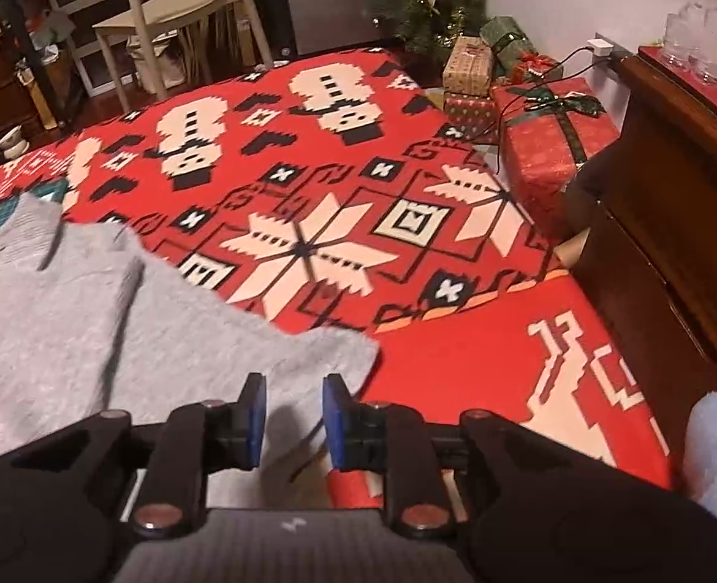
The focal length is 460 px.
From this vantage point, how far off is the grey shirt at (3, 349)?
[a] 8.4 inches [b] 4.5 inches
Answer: [a]
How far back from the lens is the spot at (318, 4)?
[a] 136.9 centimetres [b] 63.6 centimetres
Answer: [a]
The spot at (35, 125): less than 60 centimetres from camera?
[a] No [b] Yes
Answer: [a]
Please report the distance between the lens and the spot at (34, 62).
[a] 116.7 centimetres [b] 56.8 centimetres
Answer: [a]
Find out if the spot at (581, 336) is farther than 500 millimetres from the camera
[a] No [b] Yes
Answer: [a]
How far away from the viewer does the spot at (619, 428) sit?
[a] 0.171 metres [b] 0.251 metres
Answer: [a]
